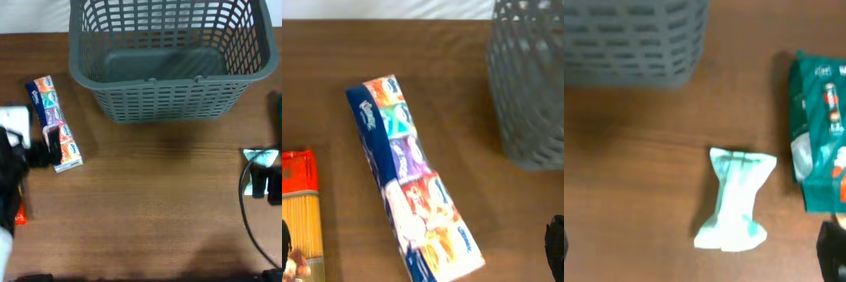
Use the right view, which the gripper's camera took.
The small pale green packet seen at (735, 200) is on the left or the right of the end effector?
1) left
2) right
2
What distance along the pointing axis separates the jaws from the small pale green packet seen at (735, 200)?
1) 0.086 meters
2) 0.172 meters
2
